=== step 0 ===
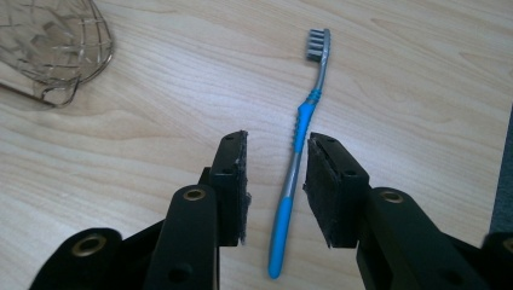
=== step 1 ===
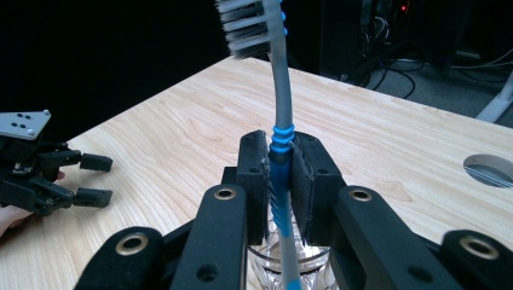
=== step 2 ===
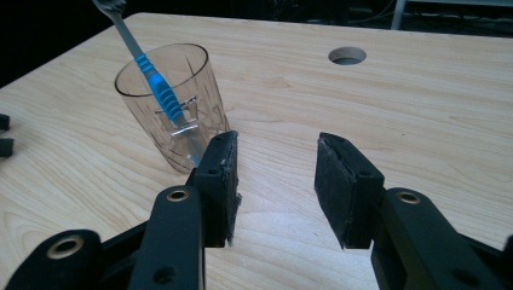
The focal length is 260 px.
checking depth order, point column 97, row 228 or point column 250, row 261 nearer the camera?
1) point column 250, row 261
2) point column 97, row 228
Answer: 1) point column 250, row 261
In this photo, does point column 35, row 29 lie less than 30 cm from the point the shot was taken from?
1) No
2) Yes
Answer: 1) No
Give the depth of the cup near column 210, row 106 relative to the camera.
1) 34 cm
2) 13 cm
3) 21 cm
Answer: 3) 21 cm
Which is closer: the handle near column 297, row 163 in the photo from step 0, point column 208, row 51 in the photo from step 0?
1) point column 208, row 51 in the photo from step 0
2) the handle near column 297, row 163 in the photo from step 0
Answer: 2) the handle near column 297, row 163 in the photo from step 0
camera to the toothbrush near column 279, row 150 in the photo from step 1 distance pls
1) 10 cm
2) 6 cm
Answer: 1) 10 cm
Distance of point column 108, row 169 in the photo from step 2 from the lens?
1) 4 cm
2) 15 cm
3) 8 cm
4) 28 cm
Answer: 4) 28 cm
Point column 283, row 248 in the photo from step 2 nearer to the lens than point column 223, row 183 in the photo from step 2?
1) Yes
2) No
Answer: 2) No
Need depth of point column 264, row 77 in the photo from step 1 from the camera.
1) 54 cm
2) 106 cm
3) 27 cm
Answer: 1) 54 cm
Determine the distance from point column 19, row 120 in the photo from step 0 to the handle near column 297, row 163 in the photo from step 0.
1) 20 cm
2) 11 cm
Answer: 1) 20 cm
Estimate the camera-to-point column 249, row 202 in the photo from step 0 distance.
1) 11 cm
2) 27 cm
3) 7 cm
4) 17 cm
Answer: 4) 17 cm
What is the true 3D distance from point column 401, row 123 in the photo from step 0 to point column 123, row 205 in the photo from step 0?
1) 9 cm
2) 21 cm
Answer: 2) 21 cm
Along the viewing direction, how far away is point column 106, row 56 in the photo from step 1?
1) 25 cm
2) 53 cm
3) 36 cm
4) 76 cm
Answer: 4) 76 cm
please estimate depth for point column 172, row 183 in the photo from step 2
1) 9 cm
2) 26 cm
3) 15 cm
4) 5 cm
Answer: 2) 26 cm
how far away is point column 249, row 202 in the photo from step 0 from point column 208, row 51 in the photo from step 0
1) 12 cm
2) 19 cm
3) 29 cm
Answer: 1) 12 cm
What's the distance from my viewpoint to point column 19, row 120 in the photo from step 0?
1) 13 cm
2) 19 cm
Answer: 2) 19 cm
